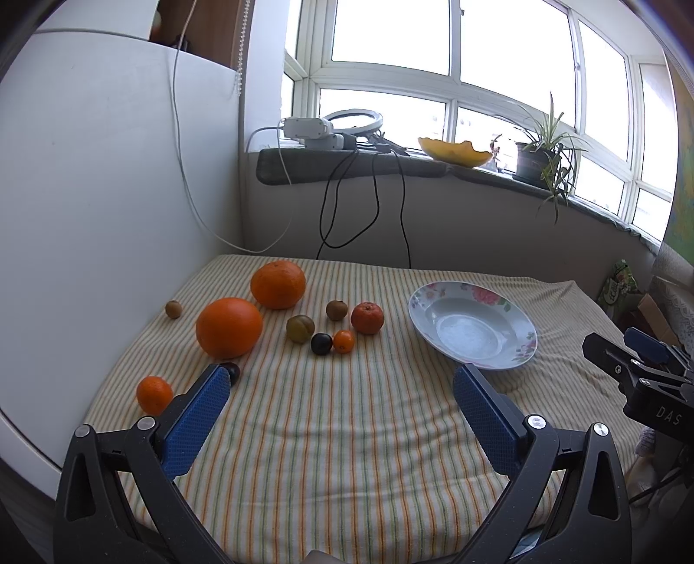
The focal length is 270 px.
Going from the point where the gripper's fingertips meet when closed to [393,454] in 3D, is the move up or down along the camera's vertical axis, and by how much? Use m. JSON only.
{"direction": "down", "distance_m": 0.102}

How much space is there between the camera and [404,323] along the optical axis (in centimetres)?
34.0

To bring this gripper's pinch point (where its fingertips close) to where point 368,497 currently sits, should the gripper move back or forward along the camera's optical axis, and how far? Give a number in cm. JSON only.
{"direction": "forward", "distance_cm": 1.9}

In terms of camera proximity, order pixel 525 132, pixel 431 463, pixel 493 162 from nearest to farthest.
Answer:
1. pixel 431 463
2. pixel 525 132
3. pixel 493 162

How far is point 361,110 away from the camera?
88.8cm

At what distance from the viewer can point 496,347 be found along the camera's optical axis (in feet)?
0.950

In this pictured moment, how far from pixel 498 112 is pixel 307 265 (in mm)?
1338

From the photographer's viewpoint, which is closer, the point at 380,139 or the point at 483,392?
the point at 483,392

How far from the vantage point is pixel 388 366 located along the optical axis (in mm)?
274

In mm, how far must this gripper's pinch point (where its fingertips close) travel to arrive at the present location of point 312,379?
137

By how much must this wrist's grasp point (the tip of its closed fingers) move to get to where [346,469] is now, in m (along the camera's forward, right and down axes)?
(0.042, 0.004, 0.108)

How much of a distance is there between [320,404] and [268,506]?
10.9cm

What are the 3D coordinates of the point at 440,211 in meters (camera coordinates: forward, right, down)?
(0.558, 0.225, -0.174)

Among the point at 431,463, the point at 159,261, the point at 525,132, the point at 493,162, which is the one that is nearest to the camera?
the point at 431,463

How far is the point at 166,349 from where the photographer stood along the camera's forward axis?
26.1cm

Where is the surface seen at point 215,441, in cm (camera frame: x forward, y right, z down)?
(17.9, -10.7, 13.0)

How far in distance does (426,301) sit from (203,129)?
0.471 metres

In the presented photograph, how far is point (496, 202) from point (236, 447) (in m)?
0.672

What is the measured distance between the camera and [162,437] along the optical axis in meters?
0.054

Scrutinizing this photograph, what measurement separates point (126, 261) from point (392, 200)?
20.18 inches

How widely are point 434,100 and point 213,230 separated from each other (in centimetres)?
122.7

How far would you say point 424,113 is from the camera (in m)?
1.086

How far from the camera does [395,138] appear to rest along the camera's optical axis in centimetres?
117.7

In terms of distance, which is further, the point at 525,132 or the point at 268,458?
the point at 525,132

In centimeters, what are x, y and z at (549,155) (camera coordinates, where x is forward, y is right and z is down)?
(43.9, 51.4, -32.6)

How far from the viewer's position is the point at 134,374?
222 mm

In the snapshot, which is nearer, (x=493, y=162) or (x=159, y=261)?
(x=159, y=261)
